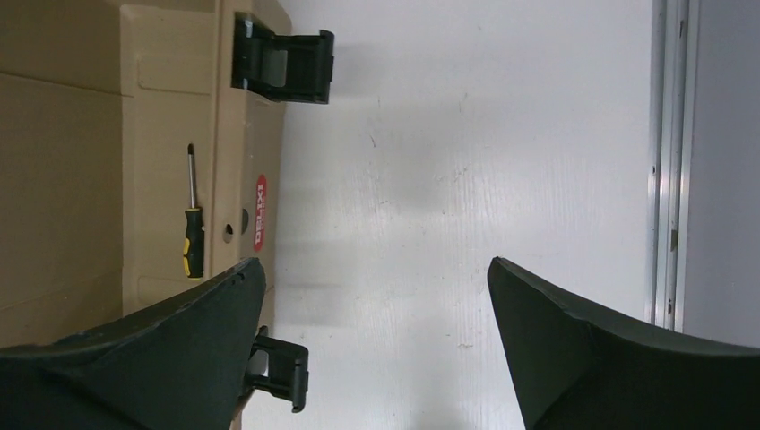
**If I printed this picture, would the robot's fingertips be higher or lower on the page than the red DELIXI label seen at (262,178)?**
Lower

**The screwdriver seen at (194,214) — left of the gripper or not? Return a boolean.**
True

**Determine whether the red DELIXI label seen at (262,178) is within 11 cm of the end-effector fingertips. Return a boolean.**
False

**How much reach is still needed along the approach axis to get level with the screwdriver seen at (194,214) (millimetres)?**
About 206 mm

